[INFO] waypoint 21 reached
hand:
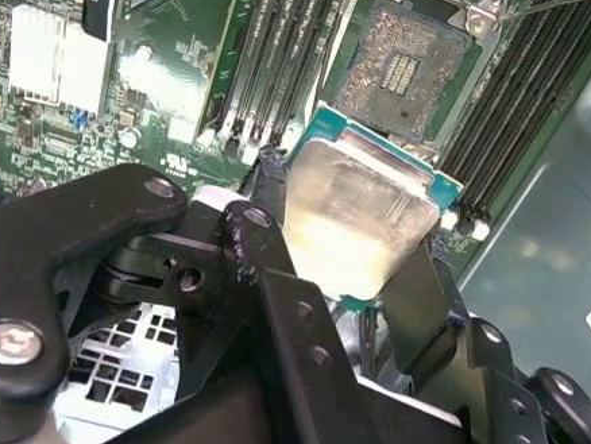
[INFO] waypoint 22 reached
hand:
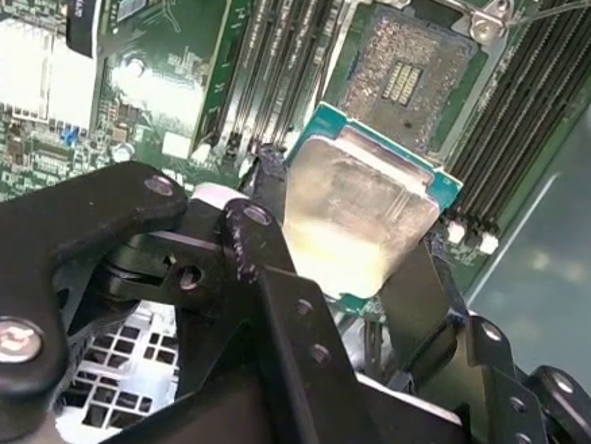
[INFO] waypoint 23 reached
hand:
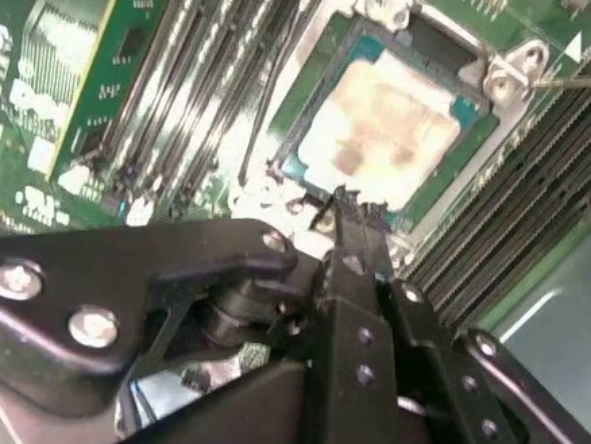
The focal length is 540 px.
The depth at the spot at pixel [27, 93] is seven inches.
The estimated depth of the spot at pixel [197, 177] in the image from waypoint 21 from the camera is twelve inches.
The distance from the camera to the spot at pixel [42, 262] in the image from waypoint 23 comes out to three inches.
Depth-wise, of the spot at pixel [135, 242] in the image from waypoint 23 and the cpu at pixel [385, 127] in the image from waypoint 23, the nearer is the spot at pixel [135, 242] in the image from waypoint 23.
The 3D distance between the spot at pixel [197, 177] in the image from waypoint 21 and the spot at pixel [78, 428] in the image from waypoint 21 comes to six inches.
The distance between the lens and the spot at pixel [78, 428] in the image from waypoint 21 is twelve inches.
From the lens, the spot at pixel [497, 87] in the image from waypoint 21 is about eleven inches away.
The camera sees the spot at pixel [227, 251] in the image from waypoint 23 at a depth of four inches.
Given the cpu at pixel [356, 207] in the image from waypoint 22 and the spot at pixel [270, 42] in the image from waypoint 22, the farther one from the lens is the spot at pixel [270, 42] in the image from waypoint 22.
